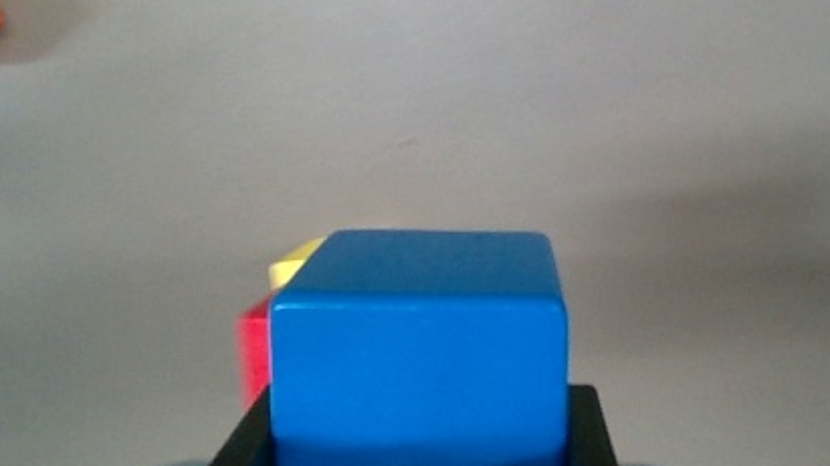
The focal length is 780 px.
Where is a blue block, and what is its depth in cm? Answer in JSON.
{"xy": [415, 341], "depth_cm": 12.8}
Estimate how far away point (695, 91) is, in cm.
36.9
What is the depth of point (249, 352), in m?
0.347
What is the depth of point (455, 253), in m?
0.161
